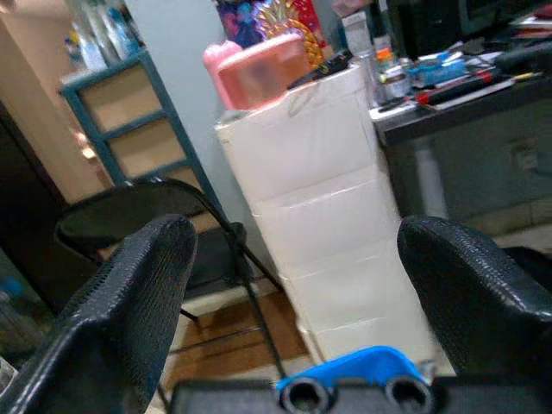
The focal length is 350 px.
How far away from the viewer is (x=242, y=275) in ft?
3.170

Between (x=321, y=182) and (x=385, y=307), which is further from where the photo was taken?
(x=385, y=307)

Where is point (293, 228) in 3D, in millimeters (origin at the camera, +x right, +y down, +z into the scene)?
(40, 56, 761)

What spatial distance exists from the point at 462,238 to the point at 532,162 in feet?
4.280

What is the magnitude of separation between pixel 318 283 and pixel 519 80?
21.56 inches

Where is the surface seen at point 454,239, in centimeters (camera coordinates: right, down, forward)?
(4.1, 0.8, 7.9)

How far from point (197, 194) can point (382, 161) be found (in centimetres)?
44.2

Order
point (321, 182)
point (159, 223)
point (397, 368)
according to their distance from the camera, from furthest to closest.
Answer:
point (321, 182) → point (397, 368) → point (159, 223)

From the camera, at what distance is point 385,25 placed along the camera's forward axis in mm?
899

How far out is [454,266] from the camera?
0.247 ft

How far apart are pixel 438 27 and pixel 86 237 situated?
1.051 m

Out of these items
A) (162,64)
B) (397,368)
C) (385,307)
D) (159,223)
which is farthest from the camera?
(162,64)

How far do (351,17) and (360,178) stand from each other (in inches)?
19.83

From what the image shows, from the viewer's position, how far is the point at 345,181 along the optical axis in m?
0.703

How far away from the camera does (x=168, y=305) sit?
8.1 centimetres

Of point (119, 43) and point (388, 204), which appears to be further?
point (119, 43)

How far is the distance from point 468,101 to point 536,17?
0.436m

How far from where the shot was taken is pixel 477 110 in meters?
0.576

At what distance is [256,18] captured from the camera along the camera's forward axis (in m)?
0.805

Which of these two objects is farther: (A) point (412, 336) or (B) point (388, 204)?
(A) point (412, 336)

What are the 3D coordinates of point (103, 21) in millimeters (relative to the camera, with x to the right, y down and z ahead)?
(-614, -651, 1244)

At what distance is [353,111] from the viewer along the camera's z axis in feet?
2.127

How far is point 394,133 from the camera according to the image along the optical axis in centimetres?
60.9
